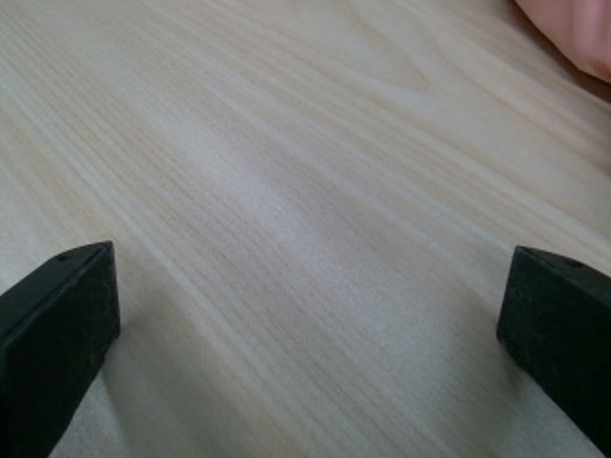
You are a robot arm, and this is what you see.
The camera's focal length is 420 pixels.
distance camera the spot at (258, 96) 0.133 meters, roughly.
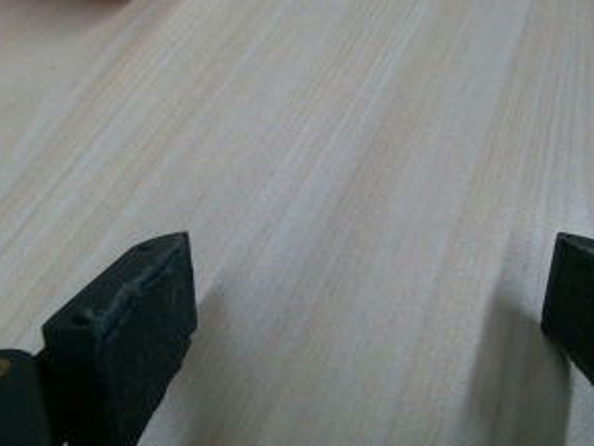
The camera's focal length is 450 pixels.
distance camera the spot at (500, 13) 0.152 meters, roughly.
